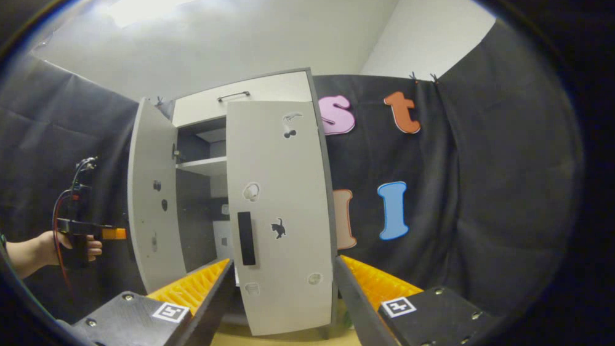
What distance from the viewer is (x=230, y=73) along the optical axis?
6.610ft

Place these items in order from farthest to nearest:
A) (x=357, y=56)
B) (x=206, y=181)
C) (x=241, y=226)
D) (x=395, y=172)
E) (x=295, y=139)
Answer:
(x=357, y=56), (x=395, y=172), (x=206, y=181), (x=295, y=139), (x=241, y=226)

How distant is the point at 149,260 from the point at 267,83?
722 millimetres

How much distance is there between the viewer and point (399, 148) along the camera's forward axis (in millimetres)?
938

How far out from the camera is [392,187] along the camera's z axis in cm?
90.7

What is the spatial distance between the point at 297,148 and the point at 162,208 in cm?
45.0

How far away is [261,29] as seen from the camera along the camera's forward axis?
1.437 m

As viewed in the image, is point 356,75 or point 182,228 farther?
point 356,75

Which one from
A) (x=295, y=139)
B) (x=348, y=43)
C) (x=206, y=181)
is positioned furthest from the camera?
(x=348, y=43)

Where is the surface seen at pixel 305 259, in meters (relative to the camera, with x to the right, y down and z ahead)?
(0.000, 0.260, 0.479)

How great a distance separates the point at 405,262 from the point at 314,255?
68.8 centimetres

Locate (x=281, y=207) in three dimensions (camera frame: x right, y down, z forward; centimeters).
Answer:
(-6.4, 10.0, 48.8)

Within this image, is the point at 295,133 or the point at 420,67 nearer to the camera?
the point at 295,133

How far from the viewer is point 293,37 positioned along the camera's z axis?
1.635 metres

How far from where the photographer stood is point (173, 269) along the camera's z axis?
0.442 metres

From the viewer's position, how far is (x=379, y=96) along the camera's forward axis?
0.988 meters

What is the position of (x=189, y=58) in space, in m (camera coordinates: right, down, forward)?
(-1.220, -1.455, 1.532)

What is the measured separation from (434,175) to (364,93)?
630 mm

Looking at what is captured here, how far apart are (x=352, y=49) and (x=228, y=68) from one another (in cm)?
152.0

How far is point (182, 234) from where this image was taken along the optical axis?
543 millimetres

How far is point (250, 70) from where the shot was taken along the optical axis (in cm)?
206.4

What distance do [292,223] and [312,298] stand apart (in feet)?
0.872
